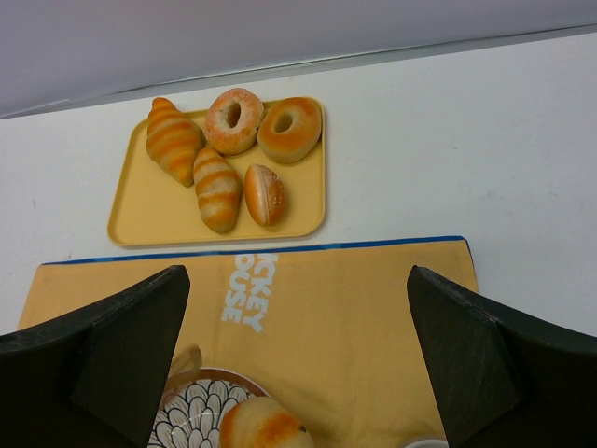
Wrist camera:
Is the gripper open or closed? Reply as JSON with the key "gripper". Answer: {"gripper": "open"}
the spot at (265, 194) further than 0.34 metres from cam
Reply YES or NO. Answer: YES
Please report the distance between the lens and the yellow tray at (126, 224). I need it in metres. Answer: Roughly 0.519 metres
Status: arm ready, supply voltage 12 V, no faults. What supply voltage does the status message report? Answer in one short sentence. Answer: The reported supply voltage is 12 V.
Figure out whether point (541, 204) or point (219, 125) is nearer the camera. Answer: Point (541, 204)
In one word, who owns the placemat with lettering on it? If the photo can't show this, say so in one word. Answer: Unknown
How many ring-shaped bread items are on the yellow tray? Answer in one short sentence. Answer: There are two ring-shaped bread items on the tray.
